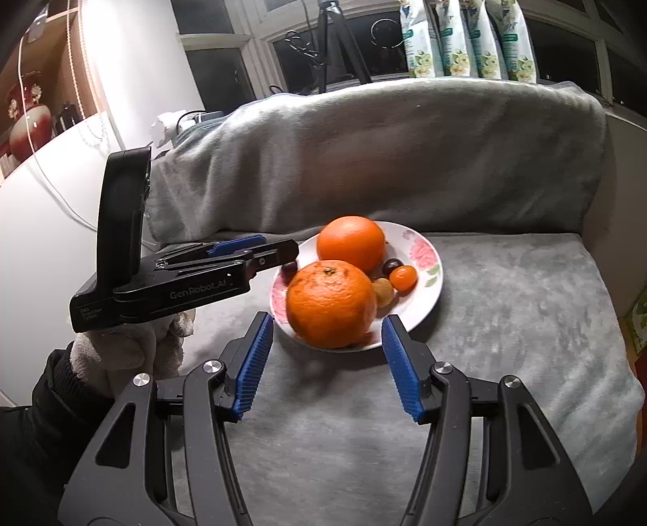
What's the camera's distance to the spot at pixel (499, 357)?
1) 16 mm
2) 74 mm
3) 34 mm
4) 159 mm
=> 4
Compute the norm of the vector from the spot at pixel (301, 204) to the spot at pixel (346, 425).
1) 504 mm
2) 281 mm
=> 2
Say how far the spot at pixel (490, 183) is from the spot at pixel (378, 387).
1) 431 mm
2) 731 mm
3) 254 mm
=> 3
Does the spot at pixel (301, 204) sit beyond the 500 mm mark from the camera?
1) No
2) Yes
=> 1
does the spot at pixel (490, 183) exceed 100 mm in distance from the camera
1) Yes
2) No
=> 1
